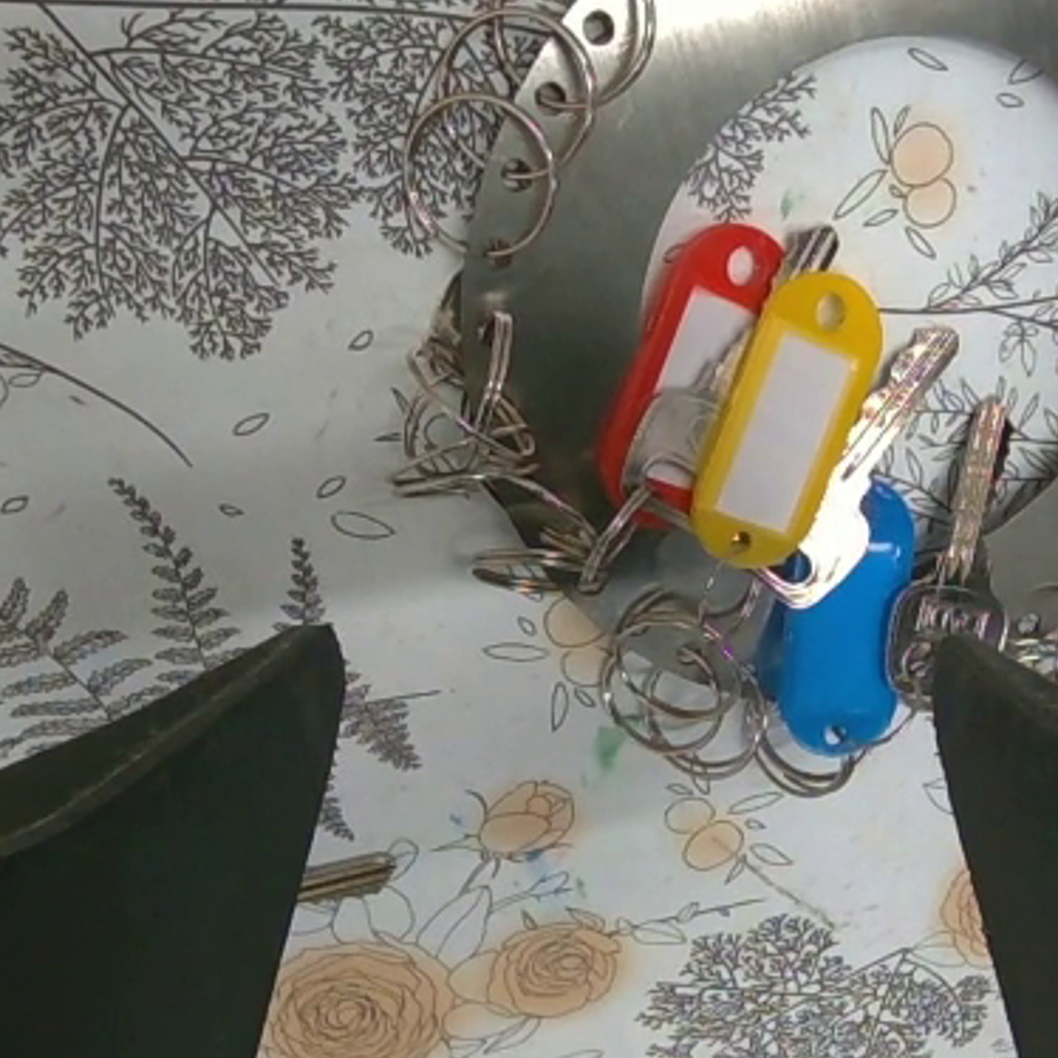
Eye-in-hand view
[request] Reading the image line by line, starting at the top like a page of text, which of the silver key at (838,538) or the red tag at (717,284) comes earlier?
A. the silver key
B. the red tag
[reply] B. the red tag
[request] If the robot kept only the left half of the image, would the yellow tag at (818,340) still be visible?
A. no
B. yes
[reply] A. no
